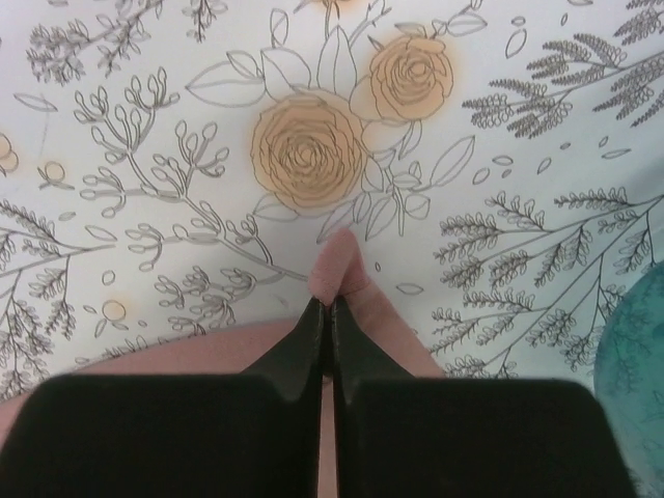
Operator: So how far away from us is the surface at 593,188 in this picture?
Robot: 140 millimetres
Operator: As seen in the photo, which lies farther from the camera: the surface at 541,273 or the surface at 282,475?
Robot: the surface at 541,273
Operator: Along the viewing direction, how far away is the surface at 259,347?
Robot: 160 millimetres
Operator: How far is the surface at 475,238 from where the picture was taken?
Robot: 146 millimetres
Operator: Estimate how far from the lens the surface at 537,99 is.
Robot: 132 millimetres
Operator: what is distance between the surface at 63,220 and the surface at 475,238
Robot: 149 millimetres
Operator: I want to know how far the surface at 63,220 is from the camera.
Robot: 147 millimetres
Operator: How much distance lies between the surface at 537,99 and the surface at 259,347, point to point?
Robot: 132 millimetres
